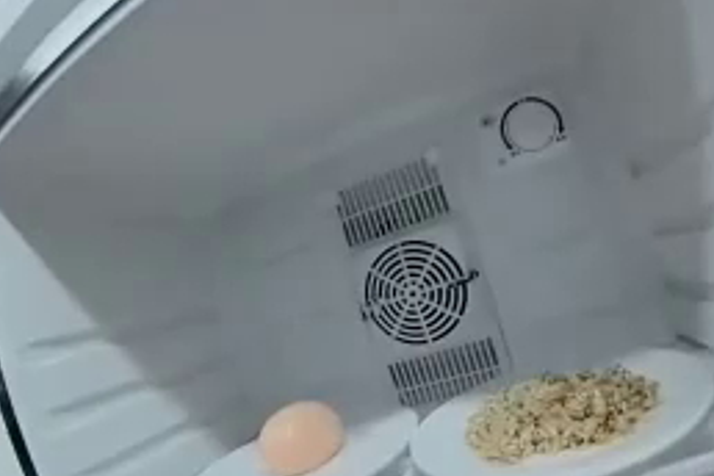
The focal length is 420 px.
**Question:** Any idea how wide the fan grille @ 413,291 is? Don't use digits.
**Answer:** Eight centimetres.

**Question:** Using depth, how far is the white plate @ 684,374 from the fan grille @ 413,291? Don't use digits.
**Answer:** Twenty centimetres.

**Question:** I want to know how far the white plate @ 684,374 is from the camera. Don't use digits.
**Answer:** Nineteen centimetres.

